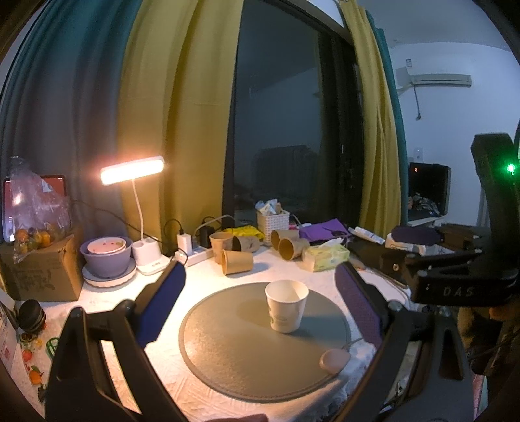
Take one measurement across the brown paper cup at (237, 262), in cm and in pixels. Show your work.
Actual size ≈ 5.8 cm
Edges: (237, 251), (238, 272)
Size in the image = √((238 - 237)² + (272 - 251)²) = 21 px
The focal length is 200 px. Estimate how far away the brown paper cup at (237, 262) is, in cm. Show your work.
Depth = focal length × actual size / size in the image = 200 × 5.8 / 21 = 55.2 cm
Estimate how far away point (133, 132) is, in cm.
43.8
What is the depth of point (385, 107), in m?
1.011
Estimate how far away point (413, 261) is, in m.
0.101
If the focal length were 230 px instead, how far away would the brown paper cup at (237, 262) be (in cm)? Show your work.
Depth = focal length × actual size / size in the image = 230 × 5.8 / 21 = 63.5 cm
